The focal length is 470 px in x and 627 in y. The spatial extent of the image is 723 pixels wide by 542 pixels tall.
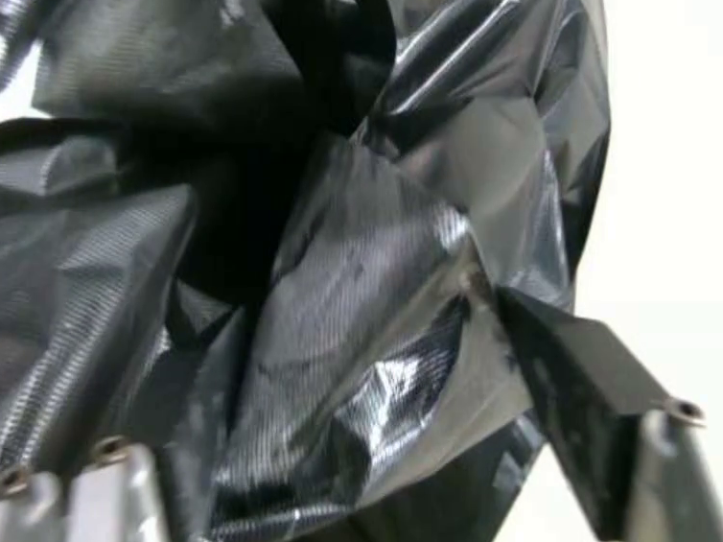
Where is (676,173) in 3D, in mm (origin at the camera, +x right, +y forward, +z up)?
(199, 304, 46)

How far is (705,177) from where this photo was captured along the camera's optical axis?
0.303 metres

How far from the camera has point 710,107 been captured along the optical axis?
0.301 metres

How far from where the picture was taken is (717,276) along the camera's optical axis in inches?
12.05

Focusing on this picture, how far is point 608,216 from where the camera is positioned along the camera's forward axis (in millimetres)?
306

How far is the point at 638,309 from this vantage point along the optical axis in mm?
309

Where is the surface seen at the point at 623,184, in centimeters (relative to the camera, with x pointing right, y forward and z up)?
(16.7, 30.5, 4.1)

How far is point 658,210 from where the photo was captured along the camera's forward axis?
0.305m

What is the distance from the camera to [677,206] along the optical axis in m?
0.305

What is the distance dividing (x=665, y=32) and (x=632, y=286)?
121mm

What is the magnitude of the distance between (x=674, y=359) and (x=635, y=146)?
0.107m

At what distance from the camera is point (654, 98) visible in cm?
30.2
